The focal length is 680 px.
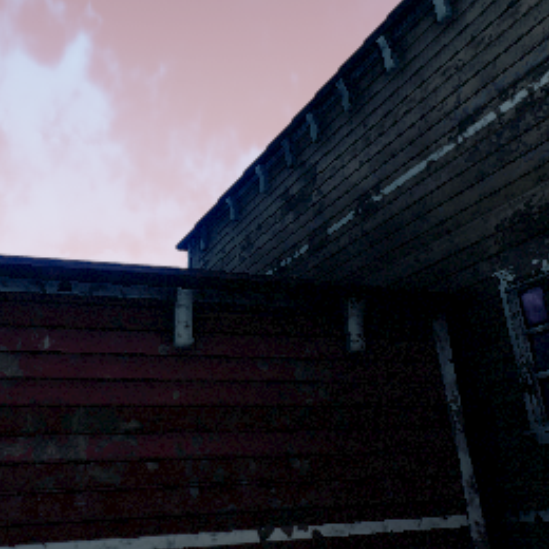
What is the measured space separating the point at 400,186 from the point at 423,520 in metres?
4.18

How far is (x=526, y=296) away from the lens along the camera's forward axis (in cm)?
1508

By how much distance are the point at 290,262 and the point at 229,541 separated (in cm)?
645

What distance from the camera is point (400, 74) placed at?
29.9ft

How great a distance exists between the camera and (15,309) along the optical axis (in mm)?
5496

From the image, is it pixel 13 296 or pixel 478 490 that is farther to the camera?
pixel 478 490

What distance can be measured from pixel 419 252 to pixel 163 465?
14.5 ft

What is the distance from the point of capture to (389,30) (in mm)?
9186

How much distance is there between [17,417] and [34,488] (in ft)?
1.81

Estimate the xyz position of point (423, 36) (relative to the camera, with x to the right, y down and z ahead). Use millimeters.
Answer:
(1898, -3090, 8706)

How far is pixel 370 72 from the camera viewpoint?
32.0ft

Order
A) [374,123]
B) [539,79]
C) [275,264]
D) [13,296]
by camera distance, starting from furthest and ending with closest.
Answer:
[275,264] > [374,123] > [539,79] > [13,296]

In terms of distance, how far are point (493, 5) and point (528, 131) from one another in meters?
1.64

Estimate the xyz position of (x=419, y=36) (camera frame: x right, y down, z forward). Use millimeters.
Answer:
(1860, -3117, 8778)

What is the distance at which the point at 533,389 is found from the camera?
7.01 m

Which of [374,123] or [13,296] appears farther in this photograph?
[374,123]

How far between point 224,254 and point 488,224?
7.62m

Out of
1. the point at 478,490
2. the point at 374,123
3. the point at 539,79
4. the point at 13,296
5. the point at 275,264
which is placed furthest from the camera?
the point at 275,264

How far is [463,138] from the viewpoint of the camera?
26.1ft

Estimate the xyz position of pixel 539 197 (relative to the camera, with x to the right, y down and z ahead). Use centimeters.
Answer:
(259, -80, 697)

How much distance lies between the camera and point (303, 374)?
650cm

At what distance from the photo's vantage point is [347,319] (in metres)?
6.83
